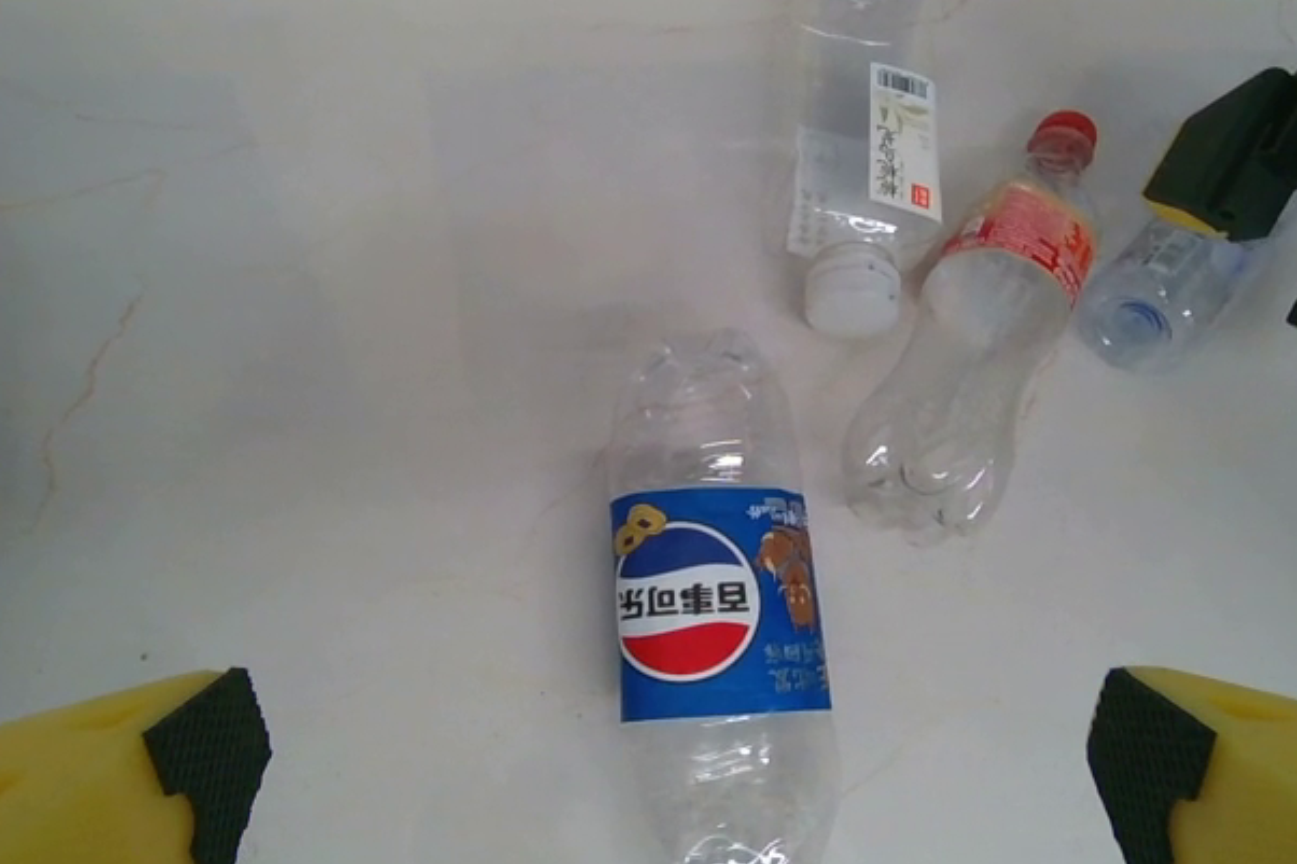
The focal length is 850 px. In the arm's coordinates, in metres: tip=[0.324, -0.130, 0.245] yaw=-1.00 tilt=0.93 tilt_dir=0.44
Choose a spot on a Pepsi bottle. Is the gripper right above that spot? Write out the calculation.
Pepsi bottle: at (716, 636)
Spot straight below the gripper: (564, 791)
Offset right in the image ≈ 0.045 m
Offset up in the image ≈ 0.045 m
Image right, in the arm's axes = (cos(yaw), sin(yaw)) = (cos(-1.00), sin(-1.00)) = (0.540, -0.841)
Image up, in the arm's axes = (-sin(yaw), cos(yaw)) = (0.841, 0.540)
Move = offset right × image right + offset up × image up = 0.045 × (0.540, -0.841) + 0.045 × (0.841, 0.540) = (0.062, -0.014) m
New position = tip + move = (0.324, -0.130) + (0.062, -0.014) = (0.386, -0.144) m
Length of the move = √(0.062² + (-0.014)²) = 0.064 m
Lined up (within 0.02 m)? 0.064 ≥ 0.02, so no
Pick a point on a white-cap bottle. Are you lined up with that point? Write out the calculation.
White-cap bottle: at (862, 141)
Spot straight below the gripper: (564, 791)
Offset right in the image ≈ 0.120 m
Offset up in the image ≈ 0.261 m
Image right, in the arm's axes = (cos(yaw), sin(yaw)) = (cos(-1.00), sin(-1.00)) = (0.540, -0.841)
Image up, in the arm's axes = (-sin(yaw), cos(yaw)) = (0.841, 0.540)
Move = offset right × image right + offset up × image up = 0.120 × (0.540, -0.841) + 0.261 × (0.841, 0.540) = (0.284, 0.040) m
New position = tip + move = (0.324, -0.130) + (0.284, 0.040) = (0.608, -0.090) m
Length of the move = √(0.284² + 0.040²) = 0.287 m
Lined up (within 0.02 m)? 0.287 ≥ 0.02, so no
